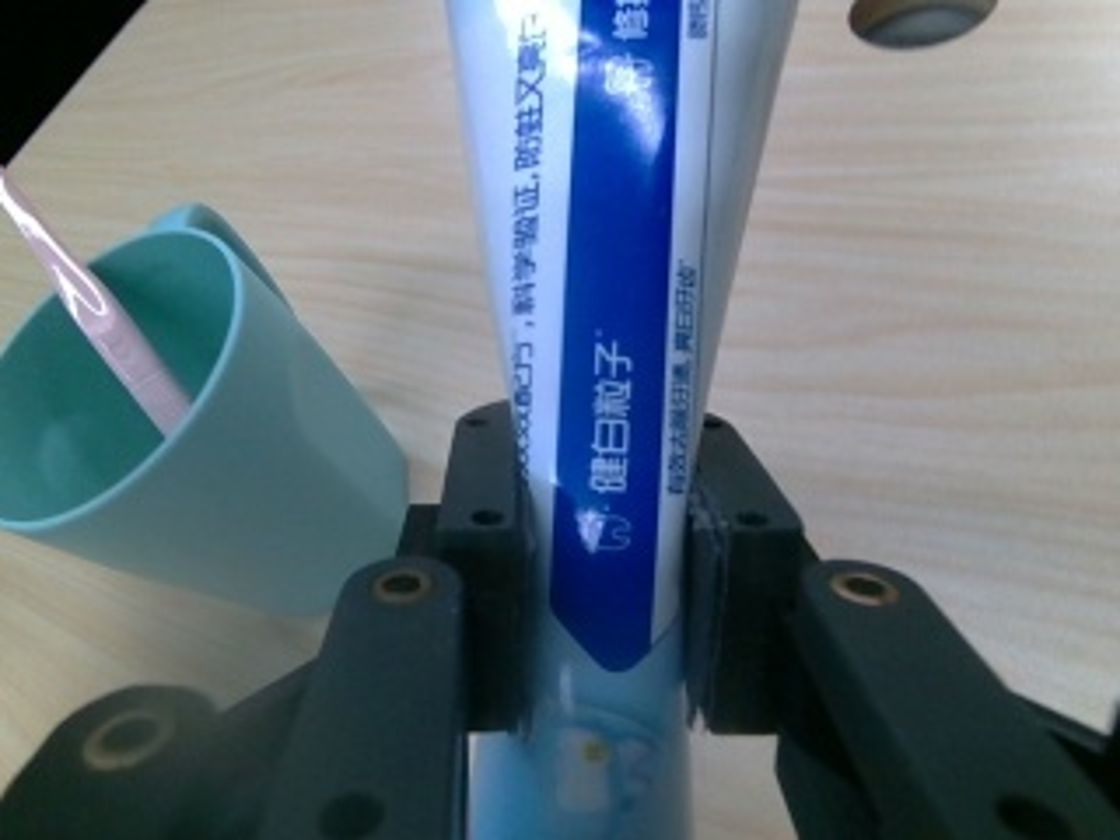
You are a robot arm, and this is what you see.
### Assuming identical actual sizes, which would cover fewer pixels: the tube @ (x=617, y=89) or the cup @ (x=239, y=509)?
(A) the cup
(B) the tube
A

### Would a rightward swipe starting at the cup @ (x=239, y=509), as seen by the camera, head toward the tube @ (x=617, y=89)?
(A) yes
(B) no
A

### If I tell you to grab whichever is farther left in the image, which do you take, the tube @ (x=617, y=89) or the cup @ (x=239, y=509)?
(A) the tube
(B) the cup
B

